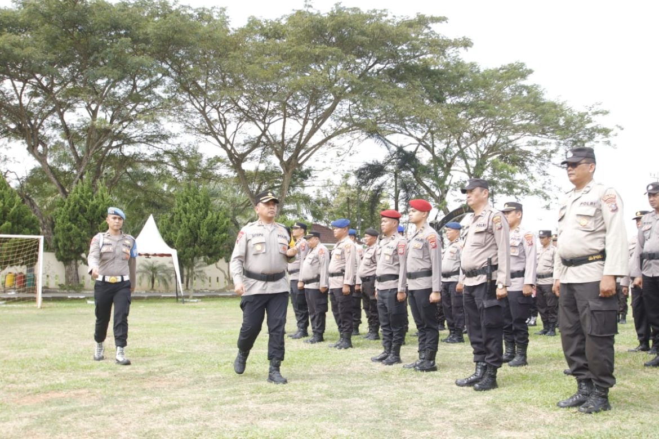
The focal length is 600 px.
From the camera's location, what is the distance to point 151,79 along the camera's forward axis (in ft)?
75.8

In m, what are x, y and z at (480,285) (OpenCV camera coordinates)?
(1.41, 0.62, 5.56)

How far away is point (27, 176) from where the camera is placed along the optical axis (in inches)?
1059

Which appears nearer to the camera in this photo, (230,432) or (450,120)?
(230,432)

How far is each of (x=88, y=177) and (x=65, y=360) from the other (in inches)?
671

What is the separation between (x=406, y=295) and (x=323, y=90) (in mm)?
15930

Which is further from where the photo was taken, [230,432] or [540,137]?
[540,137]

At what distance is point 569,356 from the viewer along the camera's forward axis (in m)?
4.81

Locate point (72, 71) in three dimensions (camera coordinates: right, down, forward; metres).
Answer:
(-9.47, -5.48, 22.00)

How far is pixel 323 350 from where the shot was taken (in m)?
8.20

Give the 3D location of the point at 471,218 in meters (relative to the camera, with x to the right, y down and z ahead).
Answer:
(1.41, -0.01, 5.92)

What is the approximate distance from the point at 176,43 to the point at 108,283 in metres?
16.3

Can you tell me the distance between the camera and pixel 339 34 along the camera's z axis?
21859 millimetres

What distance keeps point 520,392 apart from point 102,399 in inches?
142

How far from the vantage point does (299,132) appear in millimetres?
24547

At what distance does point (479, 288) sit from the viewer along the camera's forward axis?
5.57 m

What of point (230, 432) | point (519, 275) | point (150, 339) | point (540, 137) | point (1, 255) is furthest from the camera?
point (540, 137)

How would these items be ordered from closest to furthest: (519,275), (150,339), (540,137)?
(519,275) → (150,339) → (540,137)

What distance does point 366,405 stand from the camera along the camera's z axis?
4.80 meters

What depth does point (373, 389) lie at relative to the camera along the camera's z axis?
5.48 meters

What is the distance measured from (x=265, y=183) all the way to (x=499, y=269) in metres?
24.1

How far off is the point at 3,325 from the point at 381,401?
9.72 meters

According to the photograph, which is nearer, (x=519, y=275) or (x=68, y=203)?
(x=519, y=275)
